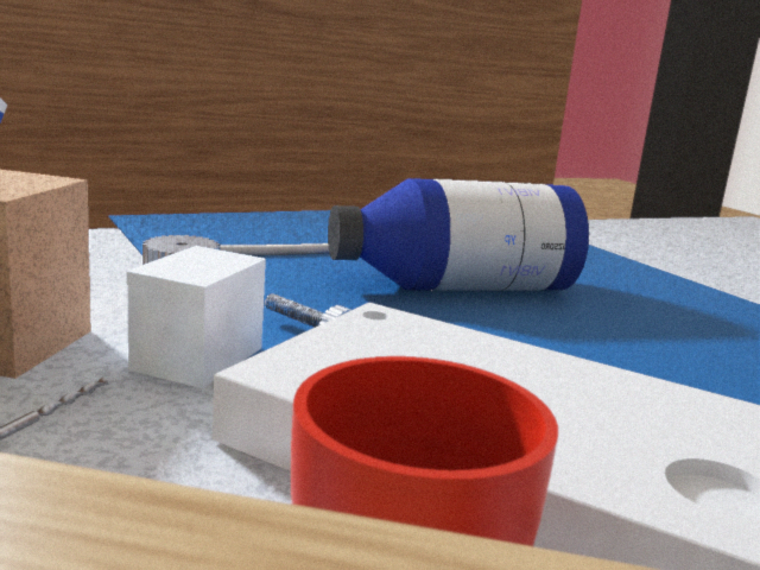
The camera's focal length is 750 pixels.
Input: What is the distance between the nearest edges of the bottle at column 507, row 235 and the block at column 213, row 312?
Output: 8.7 cm
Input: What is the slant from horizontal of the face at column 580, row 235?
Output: 73°
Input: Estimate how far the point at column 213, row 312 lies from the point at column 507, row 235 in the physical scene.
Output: 18.6 cm
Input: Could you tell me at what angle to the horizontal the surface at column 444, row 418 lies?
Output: 88°
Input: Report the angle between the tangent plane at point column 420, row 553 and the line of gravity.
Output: 90°
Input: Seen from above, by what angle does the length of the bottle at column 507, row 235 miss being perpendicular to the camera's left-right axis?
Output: 73°
